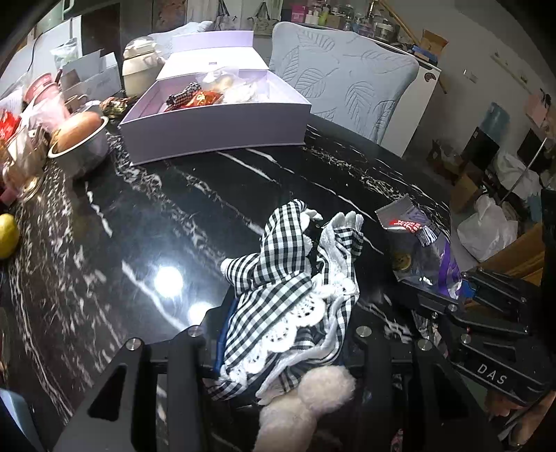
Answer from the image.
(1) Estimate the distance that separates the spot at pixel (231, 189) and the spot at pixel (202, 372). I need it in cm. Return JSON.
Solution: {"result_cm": 16}
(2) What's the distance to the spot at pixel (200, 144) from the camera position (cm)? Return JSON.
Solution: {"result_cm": 22}
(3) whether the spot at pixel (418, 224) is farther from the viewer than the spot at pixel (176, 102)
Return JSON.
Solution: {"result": false}
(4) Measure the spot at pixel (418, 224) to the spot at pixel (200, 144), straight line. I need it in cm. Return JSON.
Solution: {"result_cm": 23}
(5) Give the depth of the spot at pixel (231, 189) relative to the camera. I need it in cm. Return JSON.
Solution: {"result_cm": 19}
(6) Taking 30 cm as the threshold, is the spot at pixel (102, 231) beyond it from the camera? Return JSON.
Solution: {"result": false}
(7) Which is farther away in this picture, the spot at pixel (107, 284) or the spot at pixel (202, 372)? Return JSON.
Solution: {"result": "spot at pixel (107, 284)"}
